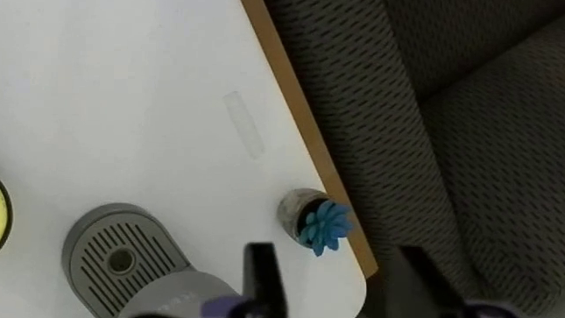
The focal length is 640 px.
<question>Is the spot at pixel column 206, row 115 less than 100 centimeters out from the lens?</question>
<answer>yes</answer>
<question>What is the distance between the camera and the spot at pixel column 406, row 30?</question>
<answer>104.7 centimeters</answer>
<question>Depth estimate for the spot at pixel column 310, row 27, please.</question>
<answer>73.4 centimeters</answer>
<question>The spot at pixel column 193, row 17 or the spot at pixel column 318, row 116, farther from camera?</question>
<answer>the spot at pixel column 318, row 116</answer>
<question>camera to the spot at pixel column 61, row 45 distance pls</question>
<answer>58.2 centimeters</answer>
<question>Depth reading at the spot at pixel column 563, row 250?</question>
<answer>92.0 centimeters</answer>
